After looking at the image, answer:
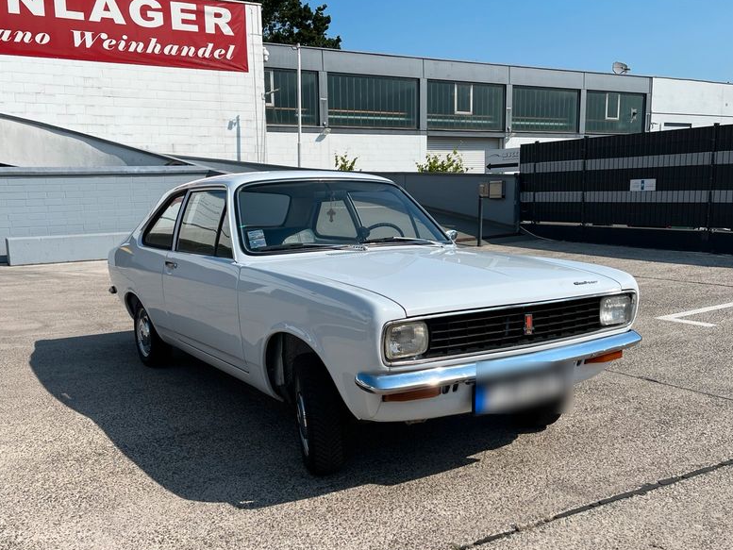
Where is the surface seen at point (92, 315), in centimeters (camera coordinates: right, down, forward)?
(-328, 48, 862)

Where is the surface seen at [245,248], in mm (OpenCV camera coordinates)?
(-713, -155, 4288)

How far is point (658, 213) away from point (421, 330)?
1338 cm

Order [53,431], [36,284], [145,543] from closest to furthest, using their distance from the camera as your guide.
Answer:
[145,543]
[53,431]
[36,284]

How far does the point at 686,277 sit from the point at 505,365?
844 centimetres

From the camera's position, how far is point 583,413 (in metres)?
4.62

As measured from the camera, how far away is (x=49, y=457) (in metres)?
3.95

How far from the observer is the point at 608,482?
354 cm

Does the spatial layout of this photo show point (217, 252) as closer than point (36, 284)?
Yes

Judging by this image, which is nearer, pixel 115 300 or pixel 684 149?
pixel 115 300

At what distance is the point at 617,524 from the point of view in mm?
3106

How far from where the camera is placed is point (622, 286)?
12.8ft

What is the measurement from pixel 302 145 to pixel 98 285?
21856mm

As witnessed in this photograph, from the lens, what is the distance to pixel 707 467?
3.71 metres

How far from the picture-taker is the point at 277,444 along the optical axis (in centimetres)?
409

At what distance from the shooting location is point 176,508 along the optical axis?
3290 millimetres

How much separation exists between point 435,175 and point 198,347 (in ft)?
63.4

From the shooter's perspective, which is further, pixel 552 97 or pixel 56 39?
pixel 552 97

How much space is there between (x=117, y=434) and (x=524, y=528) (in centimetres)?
249

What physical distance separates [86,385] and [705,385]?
4514mm

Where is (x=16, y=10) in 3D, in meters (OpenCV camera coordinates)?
(-10.93, -8.25, 22.66)

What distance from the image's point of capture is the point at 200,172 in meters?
17.5

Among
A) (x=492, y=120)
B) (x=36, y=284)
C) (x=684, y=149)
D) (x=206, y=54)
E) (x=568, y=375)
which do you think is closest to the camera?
(x=568, y=375)
